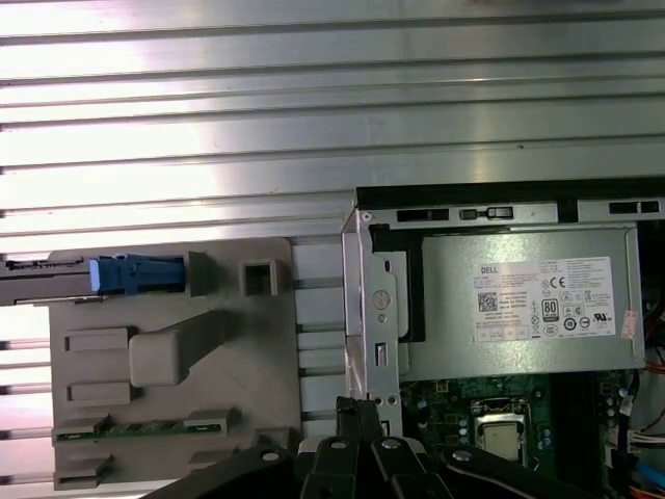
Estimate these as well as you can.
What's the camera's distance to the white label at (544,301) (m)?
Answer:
It's roughly 0.219 m from the lens.
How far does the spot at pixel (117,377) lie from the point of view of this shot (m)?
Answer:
The depth is 0.358 m.
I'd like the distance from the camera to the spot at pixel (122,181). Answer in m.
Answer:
I'd say 0.374 m.
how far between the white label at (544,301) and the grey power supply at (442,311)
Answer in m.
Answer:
My estimate is 0.056 m.
